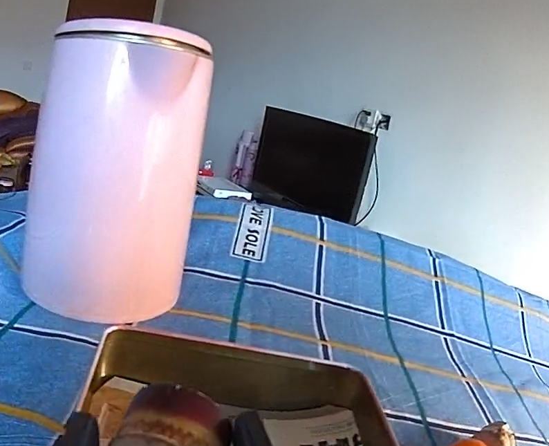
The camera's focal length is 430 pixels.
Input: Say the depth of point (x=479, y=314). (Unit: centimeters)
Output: 48.0 cm
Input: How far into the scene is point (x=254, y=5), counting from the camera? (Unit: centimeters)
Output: 269.0 cm
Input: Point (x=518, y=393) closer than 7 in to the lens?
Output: no
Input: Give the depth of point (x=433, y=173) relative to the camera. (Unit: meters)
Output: 1.643 m
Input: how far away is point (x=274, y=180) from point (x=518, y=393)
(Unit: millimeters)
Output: 1877 mm
